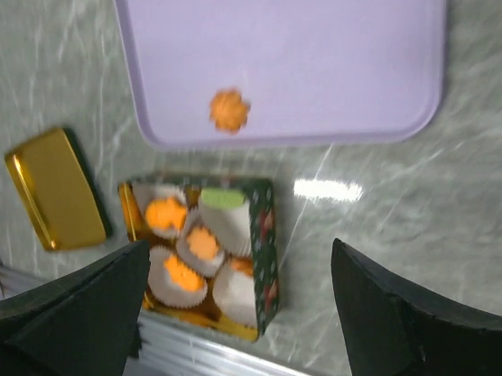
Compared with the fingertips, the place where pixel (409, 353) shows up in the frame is lower.
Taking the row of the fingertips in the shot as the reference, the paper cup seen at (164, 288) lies below it.
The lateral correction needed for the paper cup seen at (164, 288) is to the left.
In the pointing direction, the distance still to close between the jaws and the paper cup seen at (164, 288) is 0.13 m.
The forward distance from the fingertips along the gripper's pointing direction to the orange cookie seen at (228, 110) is 0.21 m.
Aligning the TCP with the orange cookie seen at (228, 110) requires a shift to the left.
